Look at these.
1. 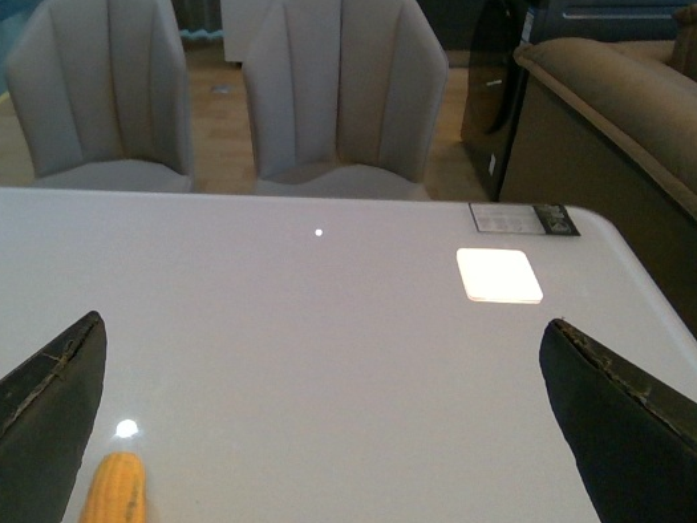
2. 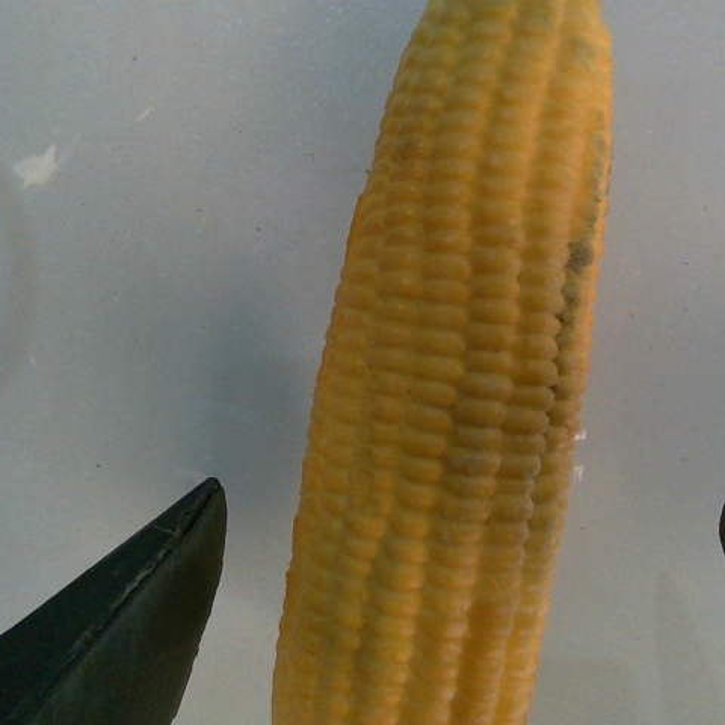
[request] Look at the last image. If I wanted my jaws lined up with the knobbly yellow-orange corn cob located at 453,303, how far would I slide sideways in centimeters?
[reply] 0.3 centimetres left
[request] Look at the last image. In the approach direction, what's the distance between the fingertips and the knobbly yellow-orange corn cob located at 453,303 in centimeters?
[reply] ~0.7 centimetres
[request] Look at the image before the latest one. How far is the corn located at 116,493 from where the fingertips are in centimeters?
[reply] ~35.1 centimetres
